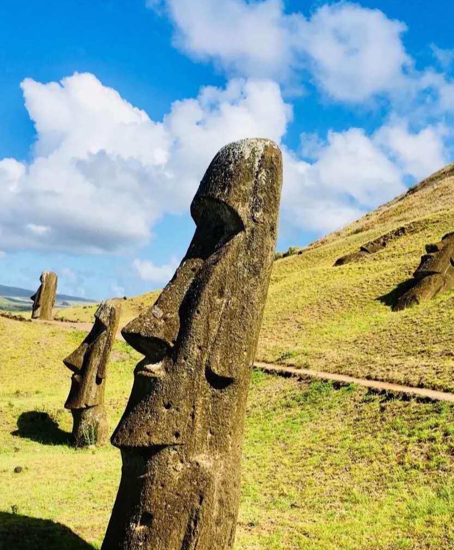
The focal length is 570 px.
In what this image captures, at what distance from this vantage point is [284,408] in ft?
59.1

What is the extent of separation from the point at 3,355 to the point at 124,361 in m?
5.66

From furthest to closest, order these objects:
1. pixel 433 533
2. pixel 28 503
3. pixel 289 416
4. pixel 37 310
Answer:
pixel 37 310, pixel 289 416, pixel 28 503, pixel 433 533

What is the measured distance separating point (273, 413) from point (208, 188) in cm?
1193

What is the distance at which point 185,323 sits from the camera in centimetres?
715

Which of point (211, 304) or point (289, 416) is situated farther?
point (289, 416)

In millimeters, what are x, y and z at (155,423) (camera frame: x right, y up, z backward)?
(-866, -1779, -6885)

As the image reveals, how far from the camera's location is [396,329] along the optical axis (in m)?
22.8

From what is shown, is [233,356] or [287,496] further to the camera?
[287,496]

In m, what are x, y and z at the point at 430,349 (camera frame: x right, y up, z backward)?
(6.67, -2.45, -18.93)

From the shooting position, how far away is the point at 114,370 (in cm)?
2677

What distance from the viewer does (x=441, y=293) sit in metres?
27.3

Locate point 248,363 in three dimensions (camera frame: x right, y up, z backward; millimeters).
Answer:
(274, -1130, -7357)

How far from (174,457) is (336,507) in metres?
4.97

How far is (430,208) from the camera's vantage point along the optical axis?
58964mm

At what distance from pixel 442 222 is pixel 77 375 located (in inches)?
1457

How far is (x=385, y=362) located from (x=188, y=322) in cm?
1334

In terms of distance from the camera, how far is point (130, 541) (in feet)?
22.3

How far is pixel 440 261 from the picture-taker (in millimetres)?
28262

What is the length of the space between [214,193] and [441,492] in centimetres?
676

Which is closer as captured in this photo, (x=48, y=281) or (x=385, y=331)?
(x=385, y=331)

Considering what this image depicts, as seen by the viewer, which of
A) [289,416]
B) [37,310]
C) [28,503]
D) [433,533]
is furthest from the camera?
[37,310]

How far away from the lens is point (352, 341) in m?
23.4
